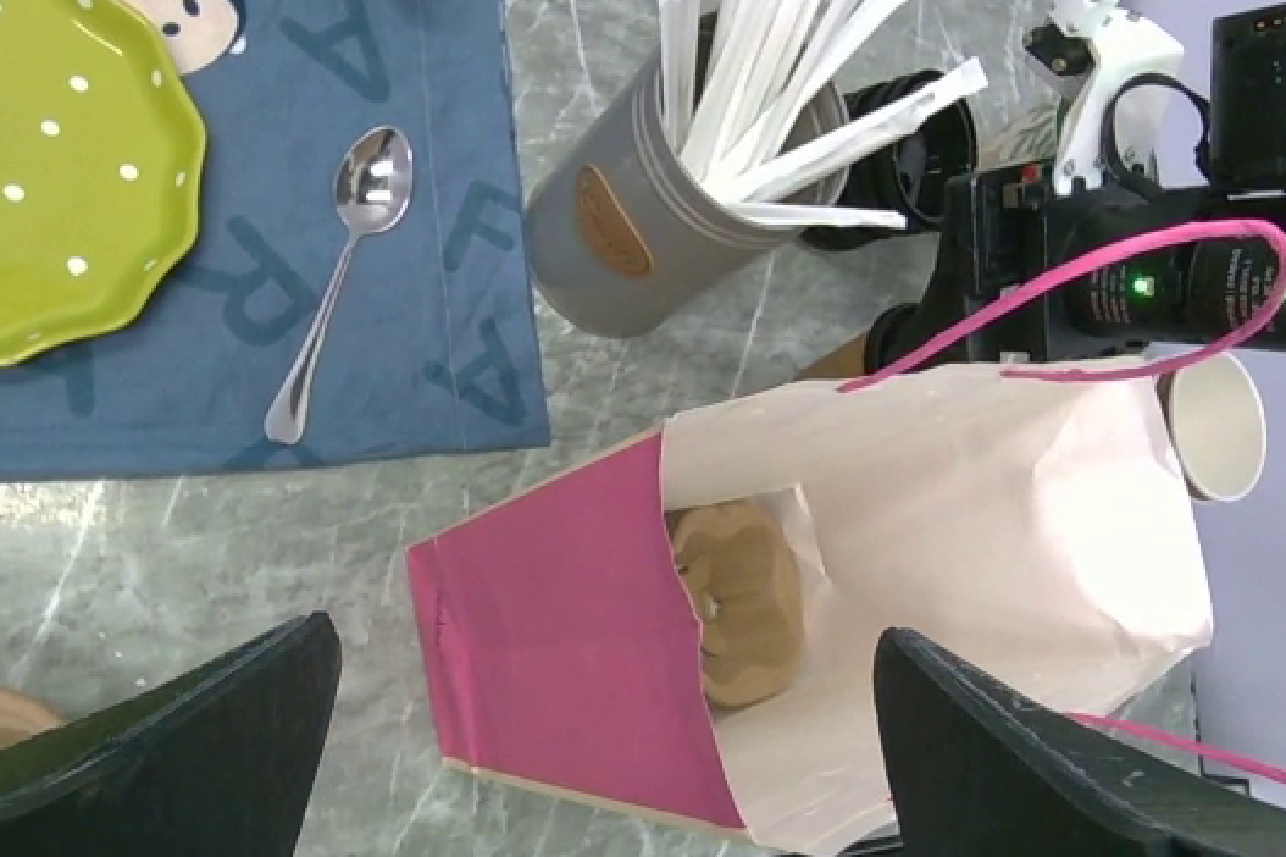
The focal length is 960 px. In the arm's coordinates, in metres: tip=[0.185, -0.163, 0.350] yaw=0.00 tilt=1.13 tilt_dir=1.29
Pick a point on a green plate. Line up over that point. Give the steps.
Green plate: pixel (35, 133)
Going straight down, the gripper lands at: (261, 672)
Offset right in the picture ≈ -0.113 m
Offset up in the picture ≈ 0.232 m
Picture right, in the arm's axes = (cos(yaw), sin(yaw)) = (cos(0.00), sin(0.00)) = (1.000, 0.000)
Picture up, in the arm's axes = (-sin(yaw), cos(yaw)) = (0.000, 1.000)
Move = offset right × picture right + offset up × picture up = -0.113 × (1.000, 0.000) + 0.232 × (0.000, 1.000) = (-0.113, 0.232) m
Goal = tip + move = (0.185, -0.163) + (-0.113, 0.232) = (0.072, 0.069) m
Length of the move = √((-0.113)² + 0.232²) = 0.258 m
Lined up to begin with (within 0.02 m)? 0.258 ≥ 0.02, so no
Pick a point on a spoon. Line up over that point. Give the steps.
Spoon: pixel (377, 169)
Going straight down, the gripper lands at: (261, 672)
Offset right in the picture ≈ 0.033 m
Offset up in the picture ≈ 0.252 m
Picture right, in the arm's axes = (cos(yaw), sin(yaw)) = (cos(0.00), sin(0.00)) = (1.000, 0.000)
Picture up, in the arm's axes = (-sin(yaw), cos(yaw)) = (0.000, 1.000)
Move = offset right × picture right + offset up × picture up = 0.033 × (1.000, 0.000) + 0.252 × (0.000, 1.000) = (0.033, 0.252) m
Goal = tip + move = (0.185, -0.163) + (0.033, 0.252) = (0.218, 0.089) m
Length of the move = √(0.033² + 0.252²) = 0.254 m
Lined up to begin with (within 0.02 m)? 0.254 ≥ 0.02, so no
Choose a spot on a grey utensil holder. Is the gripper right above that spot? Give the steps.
Grey utensil holder: pixel (625, 233)
Going straight down, the gripper lands at: (261, 672)
Offset right in the picture ≈ 0.131 m
Offset up in the picture ≈ 0.206 m
Picture right, in the arm's axes = (cos(yaw), sin(yaw)) = (cos(0.00), sin(0.00)) = (1.000, 0.000)
Picture up, in the arm's axes = (-sin(yaw), cos(yaw)) = (0.000, 1.000)
Move = offset right × picture right + offset up × picture up = 0.131 × (1.000, 0.000) + 0.206 × (0.000, 1.000) = (0.131, 0.206) m
Goal = tip + move = (0.185, -0.163) + (0.131, 0.206) = (0.316, 0.043) m
Length of the move = √(0.131² + 0.206²) = 0.244 m
Lined up (within 0.02 m)? 0.244 ≥ 0.02, so no
